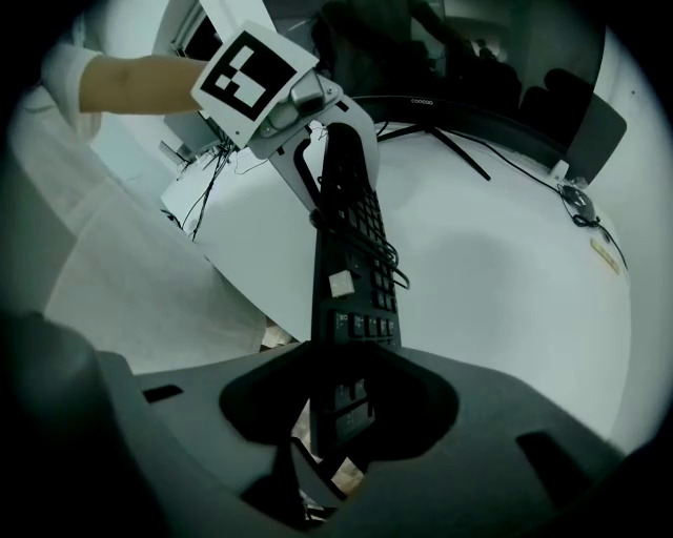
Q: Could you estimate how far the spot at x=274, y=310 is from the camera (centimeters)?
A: ~23.2 centimeters
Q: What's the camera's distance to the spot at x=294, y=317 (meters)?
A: ~0.220 meters
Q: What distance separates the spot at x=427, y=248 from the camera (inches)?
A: ~8.4 inches
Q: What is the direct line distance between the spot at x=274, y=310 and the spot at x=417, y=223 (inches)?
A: ~10.4 inches
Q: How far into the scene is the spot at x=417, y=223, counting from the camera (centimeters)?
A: ~23.2 centimeters
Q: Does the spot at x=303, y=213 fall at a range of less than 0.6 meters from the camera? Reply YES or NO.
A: YES
